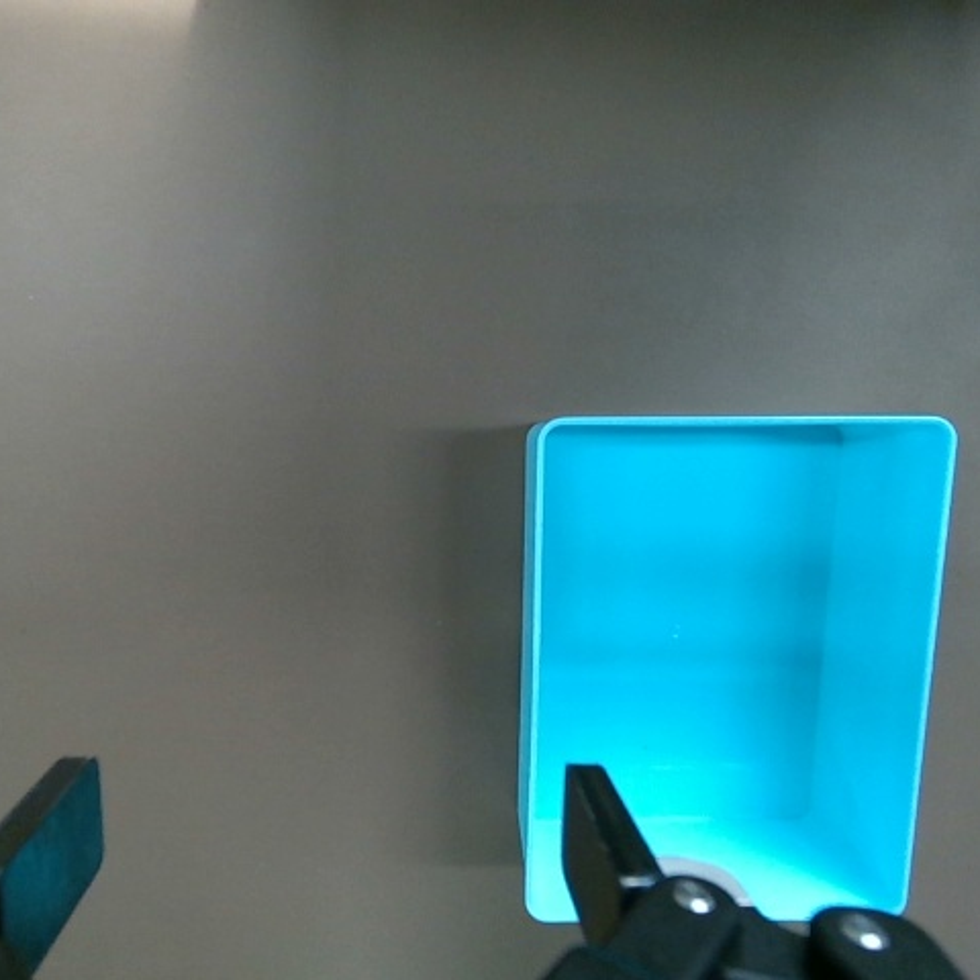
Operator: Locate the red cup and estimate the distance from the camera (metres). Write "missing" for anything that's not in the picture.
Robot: missing
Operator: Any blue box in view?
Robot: yes
